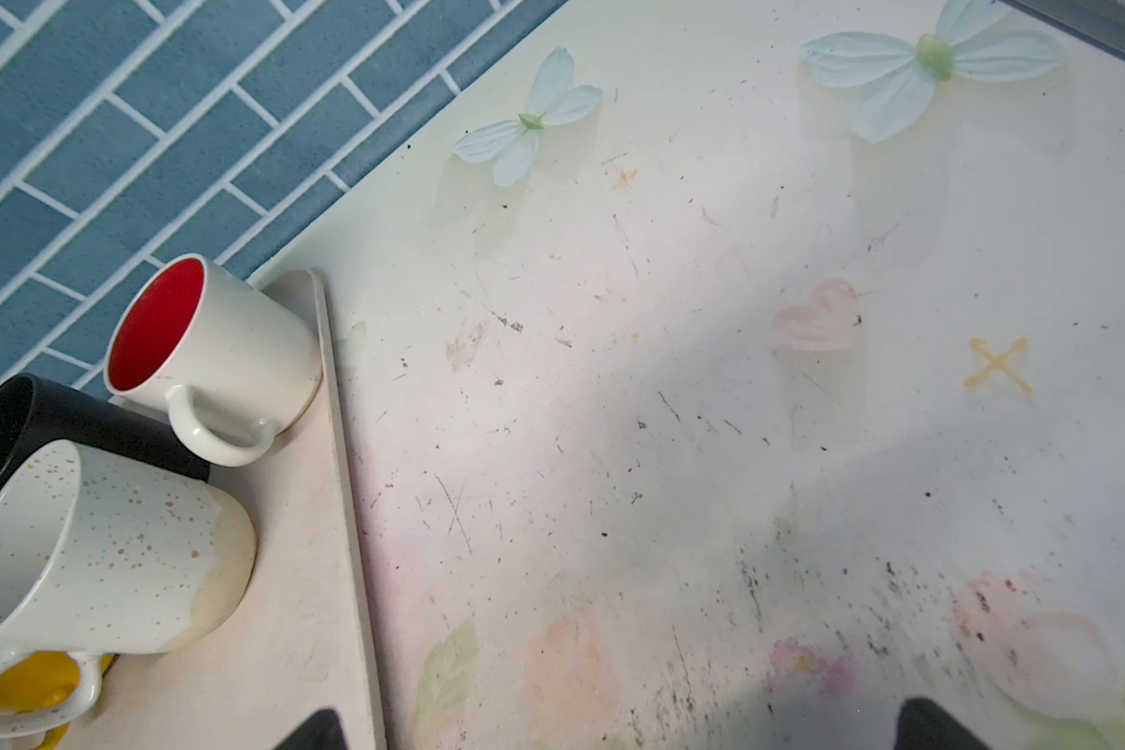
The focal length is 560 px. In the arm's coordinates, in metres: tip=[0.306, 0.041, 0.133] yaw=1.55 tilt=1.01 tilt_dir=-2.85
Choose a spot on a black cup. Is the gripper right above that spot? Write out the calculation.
Black cup: at (33, 411)
Spot straight below the gripper: (770, 725)
Gap right in the image ≈ -0.356 m
Gap up in the image ≈ 0.145 m
Image right, in the arm's axes = (cos(yaw), sin(yaw)) = (cos(1.55), sin(1.55)) = (0.021, 1.000)
Image up, in the arm's axes = (-sin(yaw), cos(yaw)) = (-1.000, 0.021)
Move = gap right × image right + gap up × image up = -0.356 × (0.021, 1.000) + 0.145 × (-1.000, 0.021) = (-0.152, -0.353) m
Goal = tip + move = (0.306, 0.041) + (-0.152, -0.353) = (0.154, -0.312) m
Length of the move = √((-0.152)² + (-0.353)²) = 0.384 m
Lined up (within 0.02 m)? 0.384 ≥ 0.02, so no
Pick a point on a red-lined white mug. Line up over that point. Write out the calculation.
Red-lined white mug: at (210, 353)
Spot straight below the gripper: (770, 725)
Gap right in the image ≈ -0.262 m
Gap up in the image ≈ 0.169 m
Image right, in the arm's axes = (cos(yaw), sin(yaw)) = (cos(1.55), sin(1.55)) = (0.021, 1.000)
Image up, in the arm's axes = (-sin(yaw), cos(yaw)) = (-1.000, 0.021)
Move = gap right × image right + gap up × image up = -0.262 × (0.021, 1.000) + 0.169 × (-1.000, 0.021) = (-0.175, -0.258) m
Goal = tip + move = (0.306, 0.041) + (-0.175, -0.258) = (0.131, -0.217) m
Length of the move = √((-0.175)² + (-0.258)²) = 0.312 m
Already lined up (within 0.02 m)? 0.312 ≥ 0.02, so no
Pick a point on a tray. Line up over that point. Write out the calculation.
Tray: at (194, 712)
Spot straight below the gripper: (770, 725)
Gap right in the image ≈ -0.307 m
Gap up in the image ≈ 0.007 m
Image right, in the arm's axes = (cos(yaw), sin(yaw)) = (cos(1.55), sin(1.55)) = (0.021, 1.000)
Image up, in the arm's axes = (-sin(yaw), cos(yaw)) = (-1.000, 0.021)
Move = gap right × image right + gap up × image up = -0.307 × (0.021, 1.000) + 0.007 × (-1.000, 0.021) = (-0.013, -0.307) m
Goal = tip + move = (0.306, 0.041) + (-0.013, -0.307) = (0.293, -0.266) m
Length of the move = √((-0.013)² + (-0.307)²) = 0.307 m
Already lined up (within 0.02 m)? 0.307 ≥ 0.02, so no
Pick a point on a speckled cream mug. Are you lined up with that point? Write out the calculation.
Speckled cream mug: at (111, 552)
Spot straight below the gripper: (770, 725)
Gap right in the image ≈ -0.273 m
Gap up in the image ≈ 0.067 m
Image right, in the arm's axes = (cos(yaw), sin(yaw)) = (cos(1.55), sin(1.55)) = (0.021, 1.000)
Image up, in the arm's axes = (-sin(yaw), cos(yaw)) = (-1.000, 0.021)
Move = gap right × image right + gap up × image up = -0.273 × (0.021, 1.000) + 0.067 × (-1.000, 0.021) = (-0.073, -0.272) m
Goal = tip + move = (0.306, 0.041) + (-0.073, -0.272) = (0.233, -0.231) m
Length of the move = √((-0.073)² + (-0.272)²) = 0.282 m
Lined up (within 0.02 m)? 0.282 ≥ 0.02, so no
